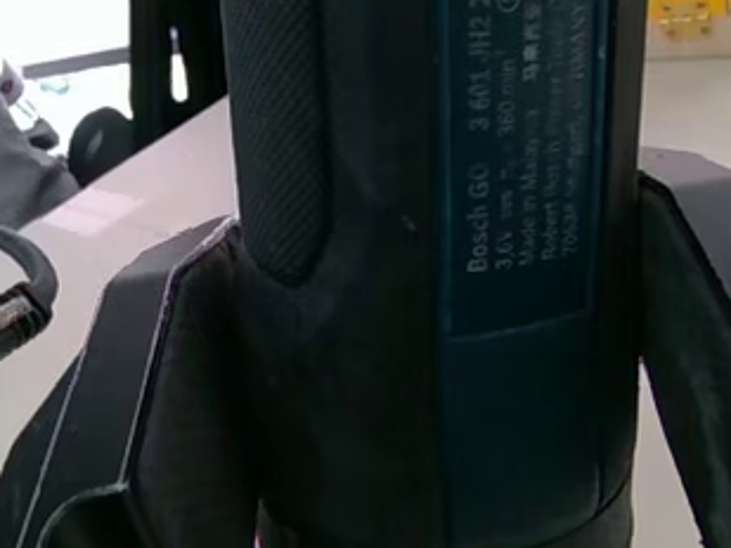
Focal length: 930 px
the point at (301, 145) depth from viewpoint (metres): 0.07
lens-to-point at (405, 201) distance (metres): 0.07
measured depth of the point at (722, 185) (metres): 0.08
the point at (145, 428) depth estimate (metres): 0.06
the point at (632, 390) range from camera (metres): 0.09
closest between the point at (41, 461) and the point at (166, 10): point at (41, 461)
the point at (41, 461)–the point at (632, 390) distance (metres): 0.05
